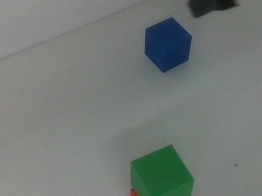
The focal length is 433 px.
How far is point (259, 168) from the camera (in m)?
0.574
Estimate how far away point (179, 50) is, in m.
0.646
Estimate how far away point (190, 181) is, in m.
0.439
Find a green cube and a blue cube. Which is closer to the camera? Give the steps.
Green cube: at (162, 177), depth ≈ 43.8 cm
Blue cube: at (167, 44), depth ≈ 62.8 cm
Depths: 43.8 < 62.8
Closer: green cube
